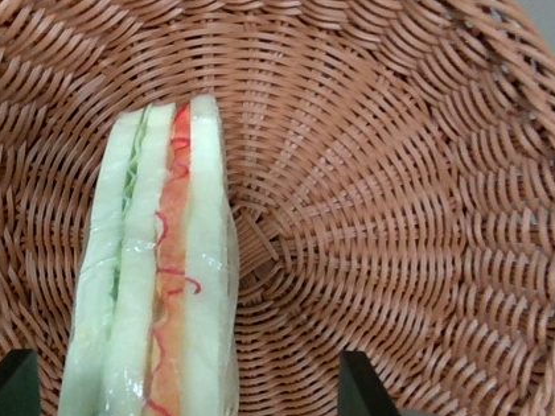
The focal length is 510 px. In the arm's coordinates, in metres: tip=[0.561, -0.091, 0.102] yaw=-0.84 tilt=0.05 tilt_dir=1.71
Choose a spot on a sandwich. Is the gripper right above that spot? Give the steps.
Sandwich: pixel (156, 307)
Where the gripper would land: (192, 358)
Error right in the image ≈ -0.011 m
Error up in the image ≈ 0.016 m
Image right, in the arm's axes = (cos(yaw), sin(yaw)) = (cos(-0.84), sin(-0.84)) = (0.667, -0.745)
Image up, in the arm's axes = (-sin(yaw), cos(yaw)) = (0.745, 0.667)
Move = error right * image right + error up * image up = -0.011 * (0.667, -0.745) + 0.016 * (0.745, 0.667) = (0.005, 0.019) m
New position = tip + move = (0.561, -0.091) + (0.005, 0.019) = (0.566, -0.072) m
Length of the move = sqrt(0.005^2 + 0.019^2) = 0.01965 m
Lined up (within 0.02 m)? 0.01965 < 0.02, so yes
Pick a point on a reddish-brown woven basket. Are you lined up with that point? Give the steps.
Reddish-brown woven basket: pixel (399, 135)
Where the gripper would land: (192, 358)
Error right in the image ≈ 0.088 m
Error up in the image ≈ 0.068 m
Image right, in the arm's axes = (cos(yaw), sin(yaw)) = (cos(-0.84), sin(-0.84)) = (0.667, -0.745)
Image up, in the arm's axes = (-sin(yaw), cos(yaw)) = (0.745, 0.667)
Move = error right * image right + error up * image up = 0.088 * (0.667, -0.745) + 0.068 * (0.745, 0.667) = (0.109, -0.020) m
New position = tip + move = (0.561, -0.091) + (0.109, -0.020) = (0.670, -0.111) m
Length of the move = sqrt(0.109^2 + (-0.020)^2) = 0.111 m
Lined up (within 0.02 m)? 0.111 >= 0.02, so no
